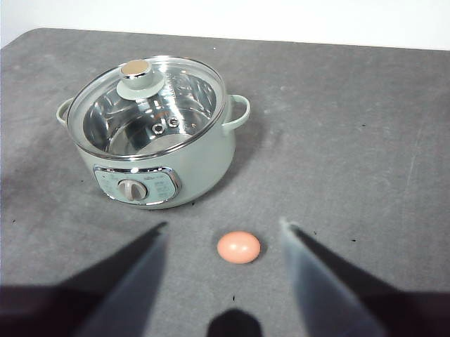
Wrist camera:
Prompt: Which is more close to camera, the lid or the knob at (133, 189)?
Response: knob

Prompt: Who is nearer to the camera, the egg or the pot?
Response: egg

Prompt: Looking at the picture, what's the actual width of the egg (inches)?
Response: 2

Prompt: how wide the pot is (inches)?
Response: 9

